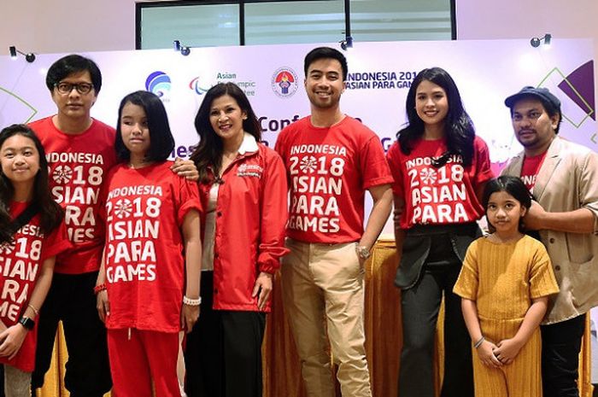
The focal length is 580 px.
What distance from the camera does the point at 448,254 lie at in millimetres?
2520

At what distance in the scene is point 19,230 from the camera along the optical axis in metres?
2.35

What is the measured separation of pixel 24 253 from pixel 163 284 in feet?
1.93

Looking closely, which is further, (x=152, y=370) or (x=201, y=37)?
(x=201, y=37)

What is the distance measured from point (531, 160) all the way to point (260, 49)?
109 inches

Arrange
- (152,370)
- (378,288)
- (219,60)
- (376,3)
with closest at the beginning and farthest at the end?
1. (152,370)
2. (378,288)
3. (219,60)
4. (376,3)

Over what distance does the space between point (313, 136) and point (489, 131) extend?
8.02ft

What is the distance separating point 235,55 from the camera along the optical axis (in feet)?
15.6

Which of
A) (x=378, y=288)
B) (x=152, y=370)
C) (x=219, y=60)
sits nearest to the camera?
(x=152, y=370)

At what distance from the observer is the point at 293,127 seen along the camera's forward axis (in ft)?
9.18

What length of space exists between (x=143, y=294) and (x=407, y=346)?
1.14 meters

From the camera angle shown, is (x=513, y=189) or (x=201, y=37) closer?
(x=513, y=189)

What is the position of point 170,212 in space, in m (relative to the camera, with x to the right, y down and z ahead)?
(-0.52, 0.05, 2.33)

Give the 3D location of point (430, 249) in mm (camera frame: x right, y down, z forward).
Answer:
(570, 223, 2521)

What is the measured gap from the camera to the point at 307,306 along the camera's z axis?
2.63 metres

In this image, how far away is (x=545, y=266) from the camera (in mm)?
2279

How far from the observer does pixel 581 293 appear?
7.68 ft

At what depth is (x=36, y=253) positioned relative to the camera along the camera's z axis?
2.37 m

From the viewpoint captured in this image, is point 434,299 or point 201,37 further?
point 201,37

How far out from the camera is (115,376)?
89.9 inches

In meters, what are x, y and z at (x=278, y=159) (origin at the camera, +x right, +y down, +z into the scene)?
(-0.09, -0.17, 2.55)

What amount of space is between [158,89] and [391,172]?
269 centimetres

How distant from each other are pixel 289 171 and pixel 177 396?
3.54 feet
